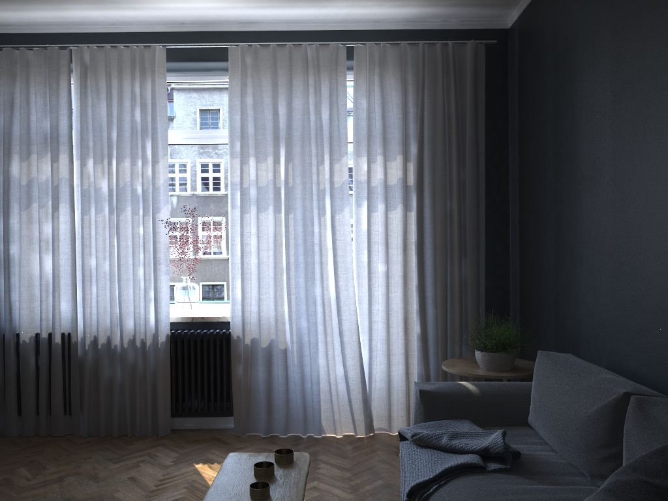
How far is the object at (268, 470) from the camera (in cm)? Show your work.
Opposite edges: (288, 448), (252, 498)
Real span ≈ 21.1 cm
Span in the image = sqrt((288 - 252)^2 + (498 - 448)^2) = 62 px
Focal length ≈ 580 px
Depth = focal length * real span / span in the image = 580 * 21.1 / 62 = 197.4 cm
